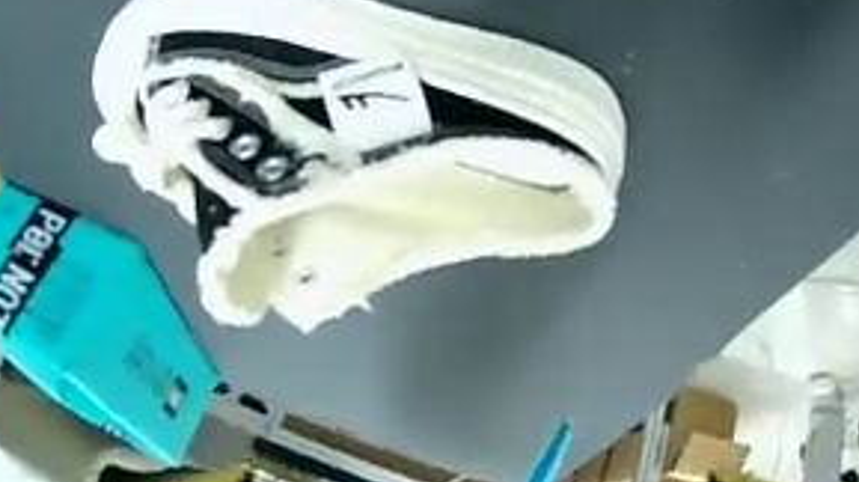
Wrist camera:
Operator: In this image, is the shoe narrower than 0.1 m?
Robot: No.
